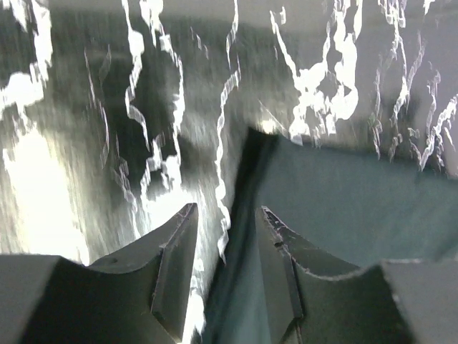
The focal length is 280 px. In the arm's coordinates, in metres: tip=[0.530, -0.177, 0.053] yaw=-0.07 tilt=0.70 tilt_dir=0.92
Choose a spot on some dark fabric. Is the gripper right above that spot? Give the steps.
Dark fabric: pixel (366, 209)
Where the gripper would land: (204, 189)
Offset right in the image: about 0.123 m
Offset up in the image: about -0.025 m
Image right, in the arm's axes = (cos(yaw), sin(yaw)) = (cos(-0.07), sin(-0.07)) = (0.998, -0.070)
Image up, in the arm's axes = (-sin(yaw), cos(yaw)) = (0.070, 0.998)
Move = offset right * image right + offset up * image up = 0.123 * (0.998, -0.070) + (-0.025) * (0.070, 0.998) = (0.121, -0.034) m
Target = tip + move = (0.530, -0.177) + (0.121, -0.034) = (0.651, -0.211) m
Length of the move = sqrt(0.121^2 + (-0.034)^2) = 0.126 m
Lined up (within 0.02 m)? 0.126 >= 0.02, so no
